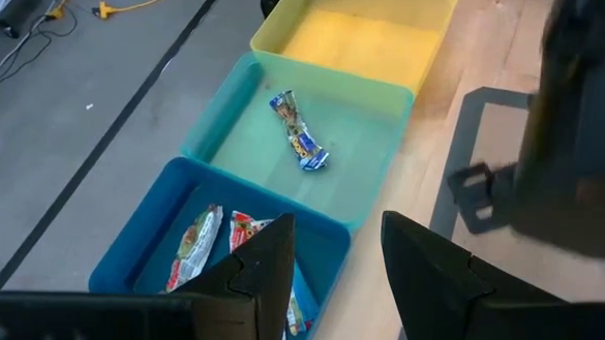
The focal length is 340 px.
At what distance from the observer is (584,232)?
156 millimetres

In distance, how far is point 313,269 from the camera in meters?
0.391

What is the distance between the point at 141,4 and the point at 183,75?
2.879 ft

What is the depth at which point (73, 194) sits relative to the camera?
163.1cm

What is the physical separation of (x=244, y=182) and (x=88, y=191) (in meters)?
1.583

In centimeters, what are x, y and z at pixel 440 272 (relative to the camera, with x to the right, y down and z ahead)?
(2.7, 2.0, 6.7)

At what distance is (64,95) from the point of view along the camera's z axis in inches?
78.63

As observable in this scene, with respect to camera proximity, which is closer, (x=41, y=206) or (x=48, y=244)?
(x=48, y=244)

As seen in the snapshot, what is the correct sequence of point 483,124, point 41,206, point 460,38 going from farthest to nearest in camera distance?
point 41,206, point 460,38, point 483,124

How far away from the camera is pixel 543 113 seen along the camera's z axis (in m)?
0.152

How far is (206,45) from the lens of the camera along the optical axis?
194.3 centimetres

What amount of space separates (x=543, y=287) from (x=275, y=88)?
1.391 feet

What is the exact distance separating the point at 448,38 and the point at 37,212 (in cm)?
194.2

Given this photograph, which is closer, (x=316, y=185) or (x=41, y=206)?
(x=316, y=185)

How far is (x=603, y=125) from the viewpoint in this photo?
12.4cm

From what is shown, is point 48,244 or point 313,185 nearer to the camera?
point 313,185

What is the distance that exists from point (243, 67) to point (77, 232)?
1476 mm

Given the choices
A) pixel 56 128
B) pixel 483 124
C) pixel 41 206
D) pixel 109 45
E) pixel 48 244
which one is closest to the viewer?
pixel 483 124

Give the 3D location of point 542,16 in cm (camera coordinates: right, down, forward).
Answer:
(35.5, -22.8, 49.4)

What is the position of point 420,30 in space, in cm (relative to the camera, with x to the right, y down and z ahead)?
(18.5, -21.9, 52.5)

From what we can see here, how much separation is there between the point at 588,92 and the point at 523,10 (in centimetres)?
48.2

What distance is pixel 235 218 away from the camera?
1.335 ft

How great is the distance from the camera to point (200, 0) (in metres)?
2.168
